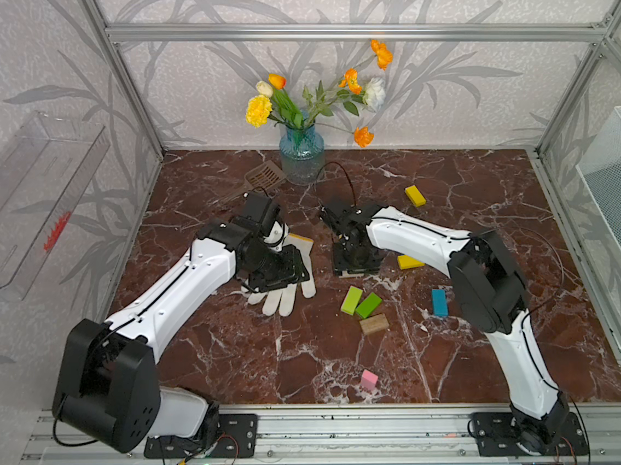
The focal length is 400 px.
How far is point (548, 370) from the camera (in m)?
0.639
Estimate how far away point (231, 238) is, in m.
0.594
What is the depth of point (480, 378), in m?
0.826
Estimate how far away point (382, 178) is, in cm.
116.8
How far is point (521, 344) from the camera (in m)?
0.594
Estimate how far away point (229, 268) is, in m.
0.574
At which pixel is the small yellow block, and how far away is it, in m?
(412, 190), 1.127 m
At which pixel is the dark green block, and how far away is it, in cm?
(367, 307), 90.7 cm
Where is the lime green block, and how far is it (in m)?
(353, 295), 0.925 m
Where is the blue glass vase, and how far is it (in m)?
(308, 172), 1.168 m
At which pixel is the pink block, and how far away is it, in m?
(369, 379), 0.768 m
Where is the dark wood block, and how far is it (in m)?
(377, 323), 0.882 m
